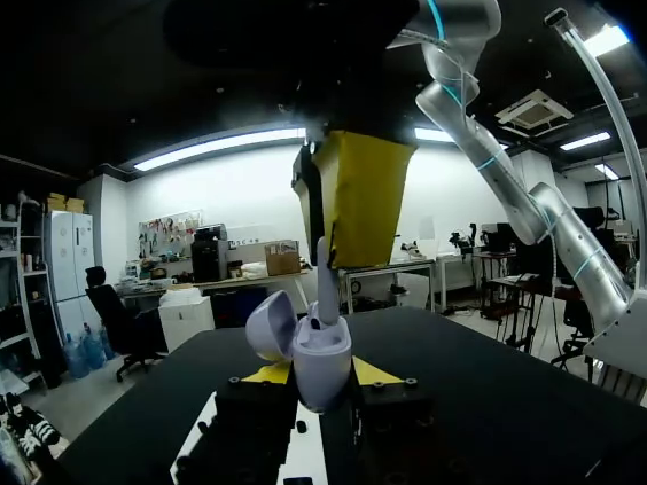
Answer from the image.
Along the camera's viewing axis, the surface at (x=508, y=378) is 0.7 ft out.
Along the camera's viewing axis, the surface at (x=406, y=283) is 9.7 ft out.
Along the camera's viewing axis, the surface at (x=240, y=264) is 9.1 ft out.
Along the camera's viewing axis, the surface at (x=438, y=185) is 10.8 ft out.
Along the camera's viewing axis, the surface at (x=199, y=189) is 10.1 ft out.
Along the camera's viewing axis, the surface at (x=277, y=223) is 10.1 ft out.
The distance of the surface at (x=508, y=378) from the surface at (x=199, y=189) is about 11.9 ft.
